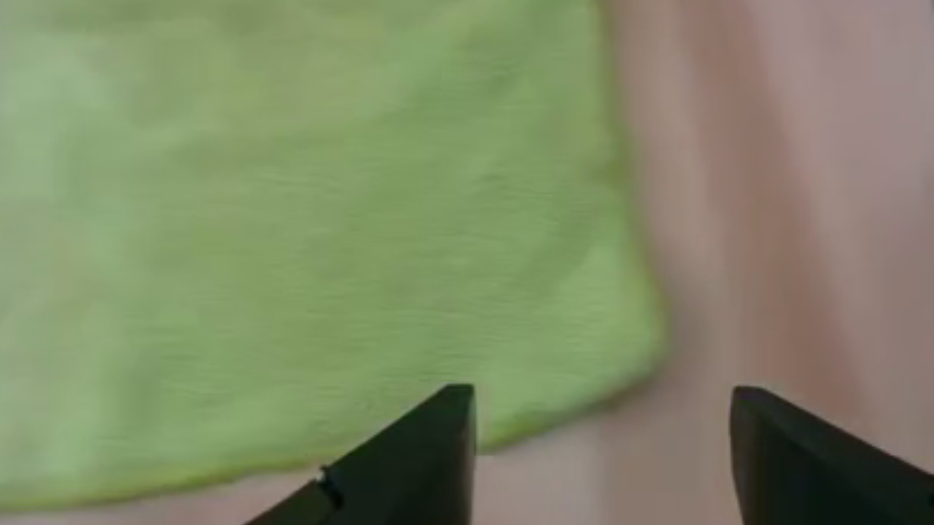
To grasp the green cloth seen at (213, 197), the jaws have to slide left.
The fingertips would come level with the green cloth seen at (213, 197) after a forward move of 10.7 centimetres.
